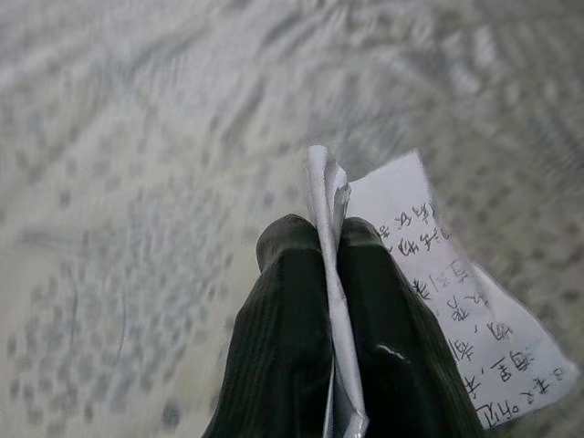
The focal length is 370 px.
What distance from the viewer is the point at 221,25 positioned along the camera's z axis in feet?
1.027

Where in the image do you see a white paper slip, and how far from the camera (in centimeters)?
(455, 309), 11.3 centimeters

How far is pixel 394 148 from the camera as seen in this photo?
22.4 centimetres

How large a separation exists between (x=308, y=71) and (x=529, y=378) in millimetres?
236

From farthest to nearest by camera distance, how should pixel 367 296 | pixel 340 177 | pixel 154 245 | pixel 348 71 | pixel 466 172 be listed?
pixel 348 71
pixel 466 172
pixel 154 245
pixel 340 177
pixel 367 296

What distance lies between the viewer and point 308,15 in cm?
34.8

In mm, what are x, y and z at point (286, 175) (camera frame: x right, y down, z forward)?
(-3, -22, 197)

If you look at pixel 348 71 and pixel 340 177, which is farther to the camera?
pixel 348 71

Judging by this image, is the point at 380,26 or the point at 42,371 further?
the point at 380,26

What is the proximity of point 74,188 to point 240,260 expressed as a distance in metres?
0.088

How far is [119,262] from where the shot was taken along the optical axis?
151mm

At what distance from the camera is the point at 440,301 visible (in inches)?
4.42

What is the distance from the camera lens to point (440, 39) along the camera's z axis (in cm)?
35.1

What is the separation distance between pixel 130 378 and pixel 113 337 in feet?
0.054

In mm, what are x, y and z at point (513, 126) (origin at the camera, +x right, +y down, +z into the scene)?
(156, -64, 259)

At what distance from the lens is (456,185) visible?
0.682ft

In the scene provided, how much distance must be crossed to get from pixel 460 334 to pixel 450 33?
0.351 metres

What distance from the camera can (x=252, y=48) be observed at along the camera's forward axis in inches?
11.45
